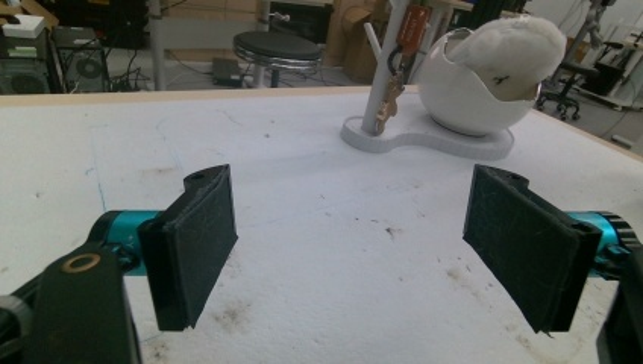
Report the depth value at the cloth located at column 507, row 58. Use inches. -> 12.9 inches from the camera.
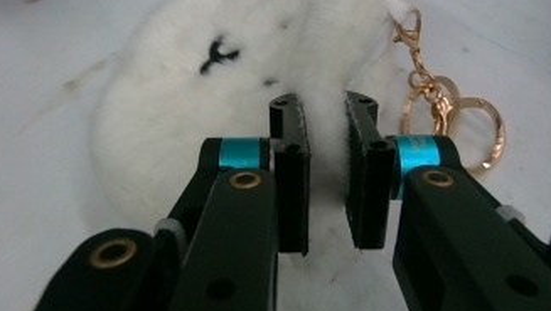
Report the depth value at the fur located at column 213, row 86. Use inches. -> 5.3 inches from the camera.
